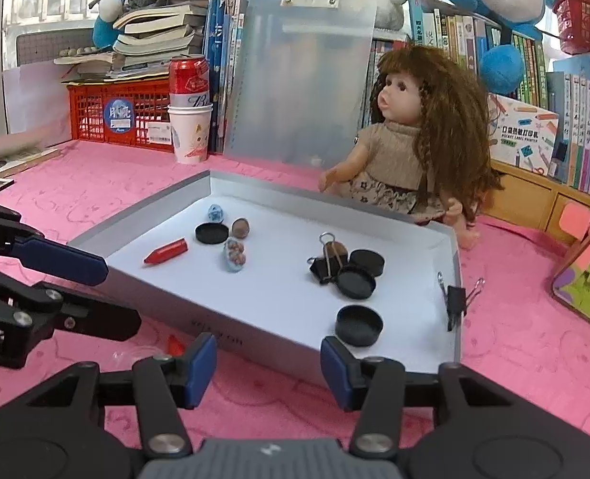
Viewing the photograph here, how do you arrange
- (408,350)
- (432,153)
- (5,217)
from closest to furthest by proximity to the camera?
(5,217), (408,350), (432,153)

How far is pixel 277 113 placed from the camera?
56.0 centimetres

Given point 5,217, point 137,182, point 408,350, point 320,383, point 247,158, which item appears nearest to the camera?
point 5,217

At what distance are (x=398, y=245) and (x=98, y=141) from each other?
27.22 inches

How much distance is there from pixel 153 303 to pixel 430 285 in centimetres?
23.6

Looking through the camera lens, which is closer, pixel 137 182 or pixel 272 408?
pixel 272 408

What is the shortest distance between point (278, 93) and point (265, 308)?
411mm

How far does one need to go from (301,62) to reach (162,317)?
0.46 m

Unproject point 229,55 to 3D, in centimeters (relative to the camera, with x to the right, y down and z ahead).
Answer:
(-10.8, -31.9, 54.7)

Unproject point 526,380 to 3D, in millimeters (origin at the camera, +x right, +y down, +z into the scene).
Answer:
(179, 104, 213)

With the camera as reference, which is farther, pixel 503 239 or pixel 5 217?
pixel 503 239

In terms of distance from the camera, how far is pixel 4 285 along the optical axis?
0.10 m

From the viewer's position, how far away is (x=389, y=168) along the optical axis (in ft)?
1.42

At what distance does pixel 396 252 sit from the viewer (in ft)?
1.17

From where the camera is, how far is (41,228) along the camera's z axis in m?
0.33

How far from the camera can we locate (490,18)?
16.65 inches

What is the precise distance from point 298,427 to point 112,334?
0.364 ft

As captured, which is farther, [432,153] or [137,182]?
[137,182]

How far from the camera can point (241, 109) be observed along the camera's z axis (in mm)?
573

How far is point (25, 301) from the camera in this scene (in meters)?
0.10

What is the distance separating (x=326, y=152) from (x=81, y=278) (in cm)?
44.0

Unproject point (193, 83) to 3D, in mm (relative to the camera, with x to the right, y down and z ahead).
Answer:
(-155, -246, 503)

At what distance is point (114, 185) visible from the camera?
0.47 m
